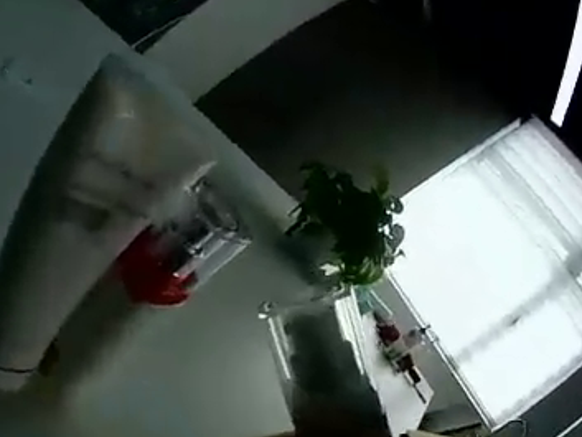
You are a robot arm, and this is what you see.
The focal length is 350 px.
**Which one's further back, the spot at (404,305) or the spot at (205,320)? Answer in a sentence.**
Of the spot at (404,305) and the spot at (205,320), the more distant from the viewpoint is the spot at (404,305).

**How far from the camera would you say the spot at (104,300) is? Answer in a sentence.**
The distance from the camera to the spot at (104,300) is 13.7 cm.

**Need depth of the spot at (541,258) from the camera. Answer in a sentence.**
Measured from the camera, the spot at (541,258) is 197.1 cm away.

